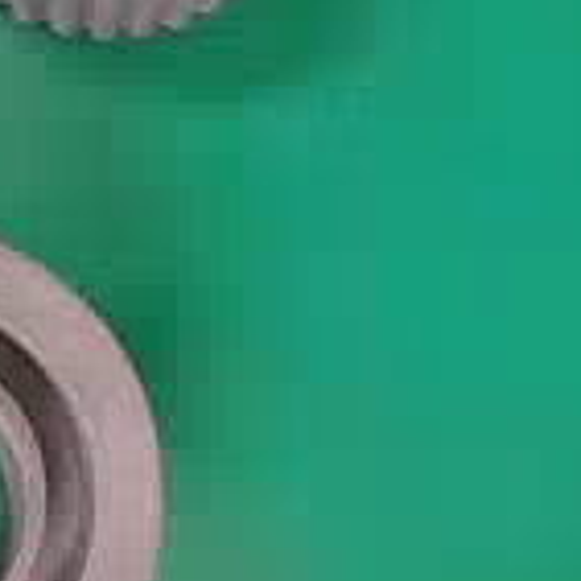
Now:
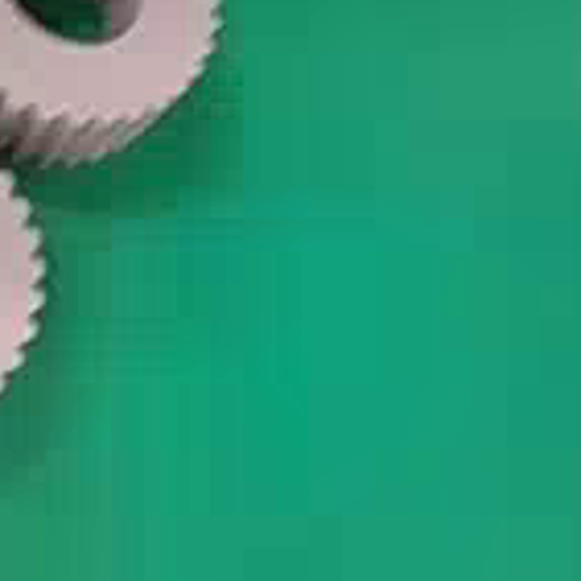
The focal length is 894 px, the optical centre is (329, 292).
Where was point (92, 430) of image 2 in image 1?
[399, 5]
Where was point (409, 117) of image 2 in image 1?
out of view
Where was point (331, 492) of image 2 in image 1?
out of view
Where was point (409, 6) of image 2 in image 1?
out of view
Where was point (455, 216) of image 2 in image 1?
out of view
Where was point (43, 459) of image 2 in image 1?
[348, 43]
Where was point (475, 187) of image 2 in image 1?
out of view
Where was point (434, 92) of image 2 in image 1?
out of view
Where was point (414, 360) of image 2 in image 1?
out of view
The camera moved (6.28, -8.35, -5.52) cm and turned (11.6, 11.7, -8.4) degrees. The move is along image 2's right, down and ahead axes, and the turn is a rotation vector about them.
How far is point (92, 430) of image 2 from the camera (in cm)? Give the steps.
Match in image 1: (399, 5)
Lens distortion: small
Corrected for the turn = (399, 5) rotated by (-11.6, -11.7, 8.4) degrees = (243, 194)
Disparity in y = 194 − 430 = -236 px
Pixels from centre = 194 − 292 = -98 px
Depth = (focal length × move down − pixels from centre × move ahead) / disparity = (894 × (-8.35) − (-98) × (-5.52)) / (-236) = (-7464.9 − 540.96) / (-236) = -8005.86 / (-236) = 33.9 cm
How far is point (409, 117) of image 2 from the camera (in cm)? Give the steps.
Match in image 1: out of view, so can't triangulate
Estimated depth ≈ 43.1 cm
